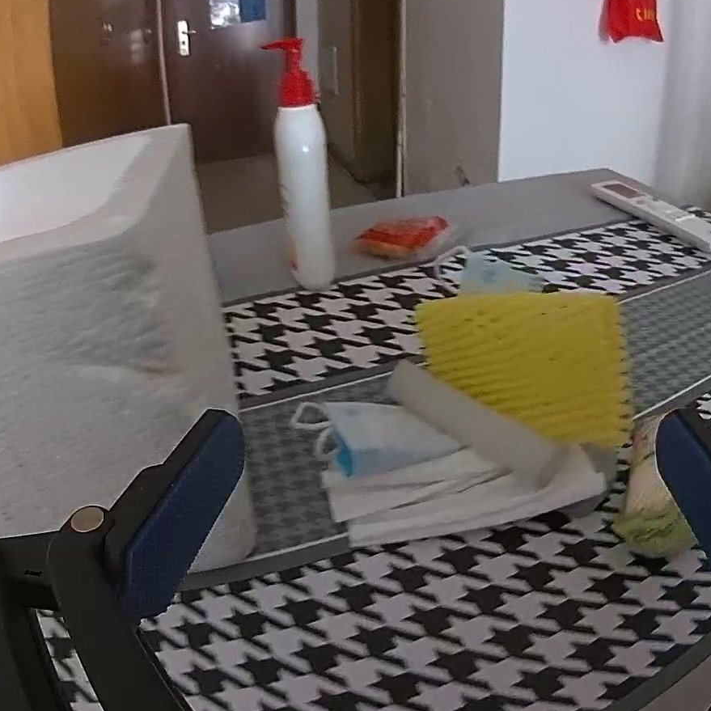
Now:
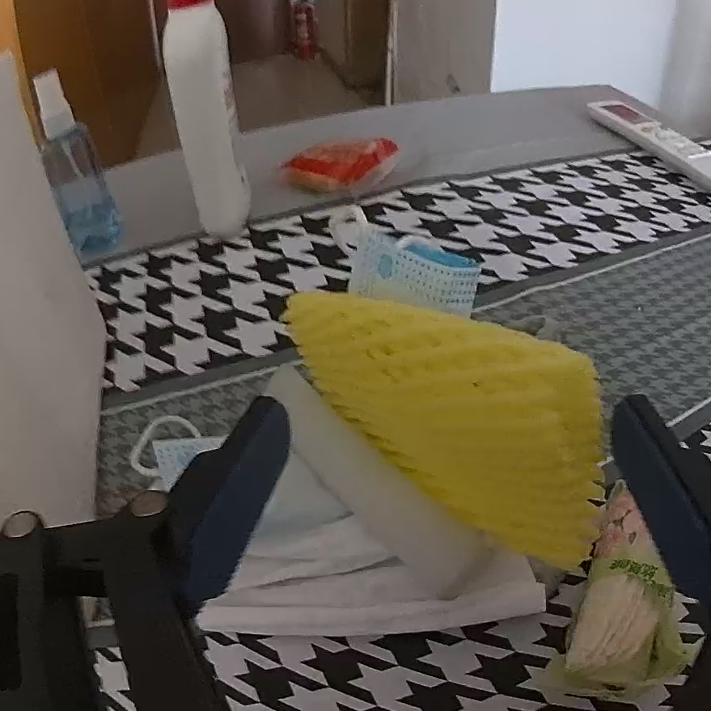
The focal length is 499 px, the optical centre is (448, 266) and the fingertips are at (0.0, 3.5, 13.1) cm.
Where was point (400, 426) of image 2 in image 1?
[504, 375]
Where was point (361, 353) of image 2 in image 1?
[476, 331]
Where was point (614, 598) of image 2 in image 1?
[650, 478]
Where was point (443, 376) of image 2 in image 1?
[537, 338]
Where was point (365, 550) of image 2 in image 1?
[479, 468]
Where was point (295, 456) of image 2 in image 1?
[419, 418]
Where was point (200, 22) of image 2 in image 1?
[306, 124]
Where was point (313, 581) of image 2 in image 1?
[439, 497]
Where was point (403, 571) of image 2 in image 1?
[508, 477]
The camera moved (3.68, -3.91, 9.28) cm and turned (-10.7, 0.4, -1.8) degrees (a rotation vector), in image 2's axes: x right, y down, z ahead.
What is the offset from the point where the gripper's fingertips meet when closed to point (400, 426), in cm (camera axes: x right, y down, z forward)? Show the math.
Same point in image 1: (504, 375)
Lens distortion: small
Corrected for the turn = (504, 375) rotated by (10.7, -0.4, 1.8) degrees = (497, 282)
Parallax in y = 282 − 426 = -144 px
Pixels from centre = 282 − 266 = 16 px
Depth = (focal length × move down − pixels from centre × move ahead) / parallax = (499 × (-3.91) − 16 × 9.28) / (-144) = (-1951.09 − 148.48) / (-144) = -2099.57 / (-144) = 14.6 cm
Right of the camera ≈ -1.5 cm
Down from the camera ≈ 4.9 cm
Offset = (right, down, depth) − fingertips = (-1.5, 4.9, 14.6) − (0.0, 3.5, 13.1) = (-1.5, 1.4, 1.5) cm
Between the fingers? maybe
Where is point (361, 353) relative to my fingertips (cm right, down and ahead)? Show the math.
Same point in image 1: (476, 331)
Lens distortion: small
Corrected for the turn = (476, 331) rotated by (10.7, -0.4, 1.8) degrees = (472, 238)
Parallax in y = 238 − 353 = -115 px
Pixels from centre = 238 − 266 = -28 px
Depth = (focal length × move down − pixels from centre × move ahead) / parallax = (499 × (-3.91) − (-28) × 9.28) / (-115) = (-1951.09 − (-259.84)) / (-115) = -1691.25 / (-115) = 14.7 cm
Right of the camera = (x − centre x) × depth / focal length = (361 − 448) × 14.7 / 499 = -2.6 cm
Down from the camera = (y − centre y) × depth / focal length = (353 − 266) × 14.7 / 499 = 2.6 cm
Offset = (right, down, depth) − fingertips = (-2.6, 2.6, 14.7) − (0.0, 3.5, 13.1) = (-2.6, -0.9, 1.6) cm
Between the fingers? no
